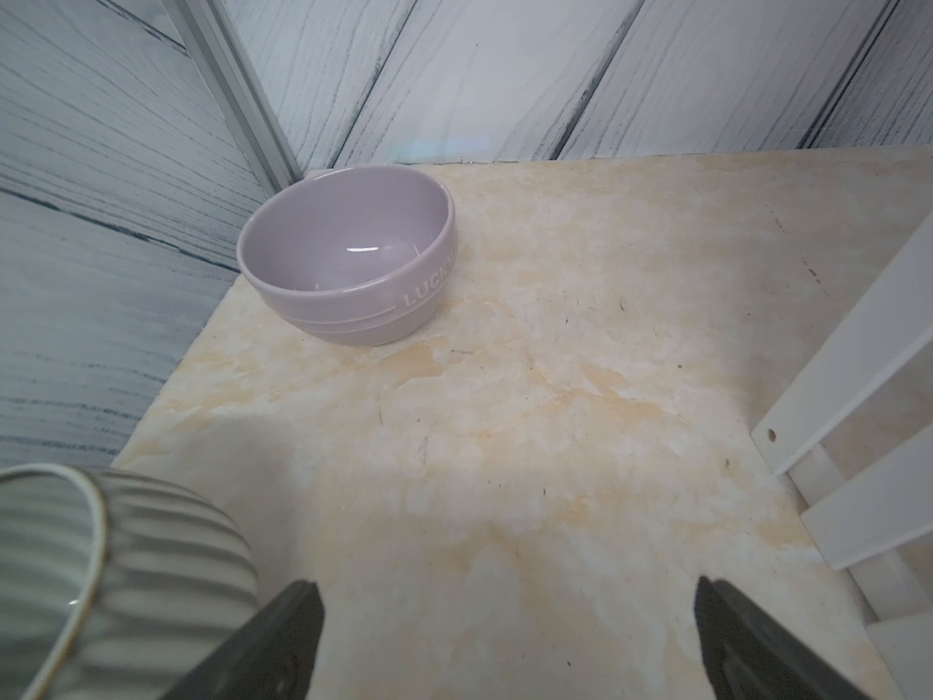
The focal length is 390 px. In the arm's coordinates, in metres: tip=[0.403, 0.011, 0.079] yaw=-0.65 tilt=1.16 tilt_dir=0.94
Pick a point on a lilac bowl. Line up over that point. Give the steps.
Lilac bowl: at (346, 251)
Where the gripper would land: (506, 633)
Gap right in the image ≈ -0.100 m
Gap up in the image ≈ 0.198 m
Image right, in the arm's axes = (cos(yaw), sin(yaw)) = (cos(-0.65), sin(-0.65)) = (0.796, -0.605)
Image up, in the arm's axes = (-sin(yaw), cos(yaw)) = (0.605, 0.796)
Move = gap right · image right + gap up · image up = -0.100 · (0.796, -0.605) + 0.198 · (0.605, 0.796) = (0.040, 0.218) m
Target = tip + move = (0.403, 0.011) + (0.040, 0.218) = (0.443, 0.229) m
Distance to move = √(0.040² + 0.218²) = 0.222 m
Lined up already (within 0.02 m)? 0.222 ≥ 0.02, so no
